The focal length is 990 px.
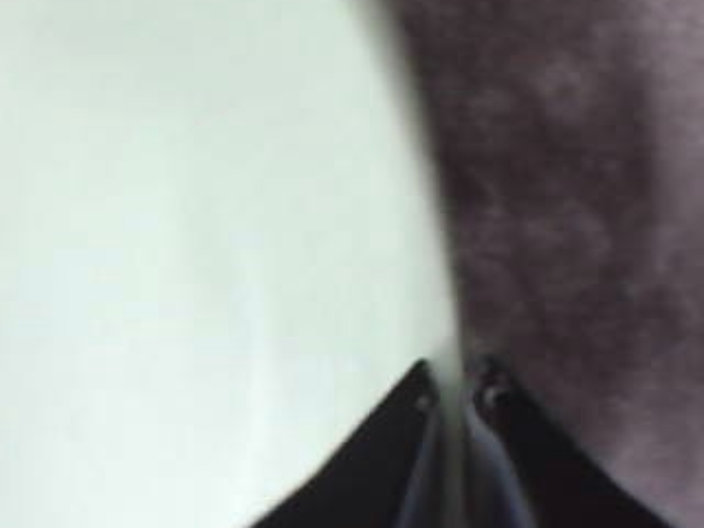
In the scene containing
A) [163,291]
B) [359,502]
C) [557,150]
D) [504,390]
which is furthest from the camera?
[163,291]

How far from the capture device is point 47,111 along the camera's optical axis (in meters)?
0.169

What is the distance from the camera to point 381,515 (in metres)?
0.092

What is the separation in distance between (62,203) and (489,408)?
9.0cm

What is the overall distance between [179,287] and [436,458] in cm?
6.7

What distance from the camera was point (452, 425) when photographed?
4.73 inches

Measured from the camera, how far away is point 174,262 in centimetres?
16.5

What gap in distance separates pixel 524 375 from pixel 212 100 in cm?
6.5

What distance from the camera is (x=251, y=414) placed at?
0.537 ft

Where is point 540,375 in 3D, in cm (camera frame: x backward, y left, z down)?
(-14.8, -2.8, 1.7)

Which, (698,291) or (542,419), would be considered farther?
(698,291)

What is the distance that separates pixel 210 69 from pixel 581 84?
0.059 m

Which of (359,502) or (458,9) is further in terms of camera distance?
(458,9)

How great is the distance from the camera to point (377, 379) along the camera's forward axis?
15.5 centimetres

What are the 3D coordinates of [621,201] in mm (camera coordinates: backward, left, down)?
(-141, -39, -9)

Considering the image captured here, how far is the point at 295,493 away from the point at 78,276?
87 millimetres

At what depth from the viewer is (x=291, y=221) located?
15.7 cm

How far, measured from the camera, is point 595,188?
0.143 meters

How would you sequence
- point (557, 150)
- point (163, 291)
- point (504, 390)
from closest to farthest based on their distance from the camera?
point (504, 390) → point (557, 150) → point (163, 291)

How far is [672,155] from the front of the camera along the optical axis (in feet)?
0.450

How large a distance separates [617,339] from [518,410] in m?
0.035

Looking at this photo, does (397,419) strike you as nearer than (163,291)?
Yes

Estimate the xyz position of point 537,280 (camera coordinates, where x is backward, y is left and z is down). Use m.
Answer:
(-0.148, -0.028, 0.003)
